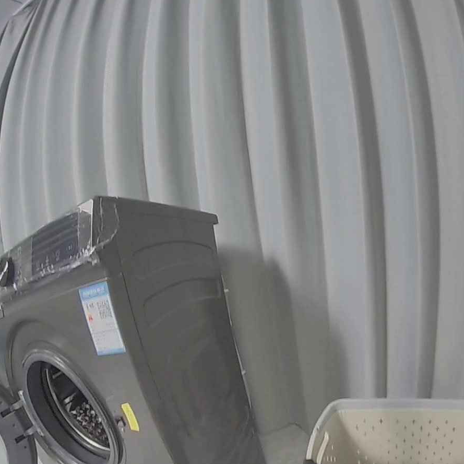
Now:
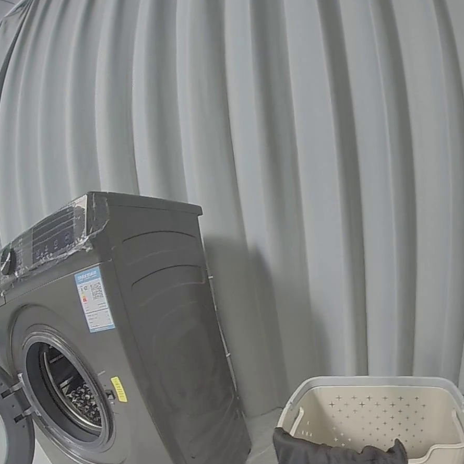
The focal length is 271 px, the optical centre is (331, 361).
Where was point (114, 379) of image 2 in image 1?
[125, 405]
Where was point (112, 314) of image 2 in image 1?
[121, 334]
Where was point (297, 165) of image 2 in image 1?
[316, 172]
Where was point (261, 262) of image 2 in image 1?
[278, 275]
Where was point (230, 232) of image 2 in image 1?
[245, 242]
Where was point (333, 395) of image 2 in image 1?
[359, 418]
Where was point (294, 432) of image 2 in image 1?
[320, 460]
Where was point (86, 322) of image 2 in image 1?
[93, 343]
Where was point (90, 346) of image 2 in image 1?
[96, 368]
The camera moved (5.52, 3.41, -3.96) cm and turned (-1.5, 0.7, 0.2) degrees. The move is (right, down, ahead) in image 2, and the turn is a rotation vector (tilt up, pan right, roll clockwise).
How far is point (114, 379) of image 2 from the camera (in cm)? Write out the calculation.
Same point in image 1: (125, 405)
Lens distortion: too large to triangulate
Depth by eye: about 43.5 cm
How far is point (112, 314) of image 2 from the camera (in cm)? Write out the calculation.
Same point in image 1: (121, 334)
Lens distortion: too large to triangulate
Depth by eye: about 38.4 cm
